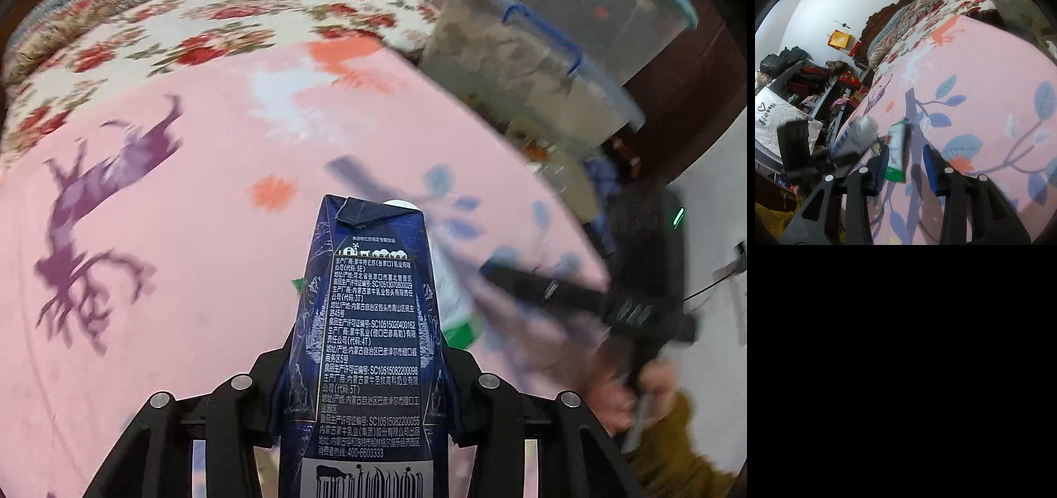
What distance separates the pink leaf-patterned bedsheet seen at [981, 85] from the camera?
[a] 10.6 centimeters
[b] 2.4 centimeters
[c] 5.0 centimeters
[a]
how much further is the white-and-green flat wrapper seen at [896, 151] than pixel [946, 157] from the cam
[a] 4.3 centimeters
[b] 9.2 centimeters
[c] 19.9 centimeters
[a]
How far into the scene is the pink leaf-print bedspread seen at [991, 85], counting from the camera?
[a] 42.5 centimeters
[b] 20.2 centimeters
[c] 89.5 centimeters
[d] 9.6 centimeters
[d]
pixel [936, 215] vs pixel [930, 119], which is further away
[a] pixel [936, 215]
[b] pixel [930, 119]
[b]
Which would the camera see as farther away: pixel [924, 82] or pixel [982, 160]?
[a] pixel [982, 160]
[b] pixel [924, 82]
[b]
